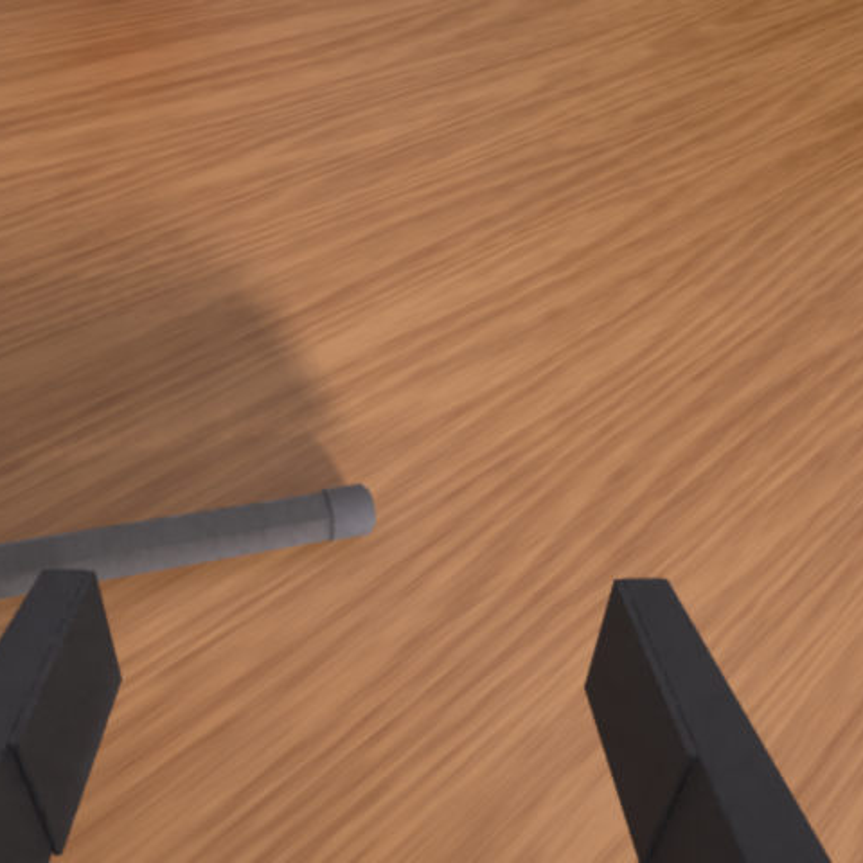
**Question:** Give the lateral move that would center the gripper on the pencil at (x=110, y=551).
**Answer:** Close to 44 millimeters left.

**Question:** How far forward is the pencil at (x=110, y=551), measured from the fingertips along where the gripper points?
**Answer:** 26 millimeters along the approach axis.

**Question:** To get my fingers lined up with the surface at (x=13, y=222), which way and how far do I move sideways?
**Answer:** About 85 millimeters left.

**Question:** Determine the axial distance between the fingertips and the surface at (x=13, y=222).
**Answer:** 105 millimeters.

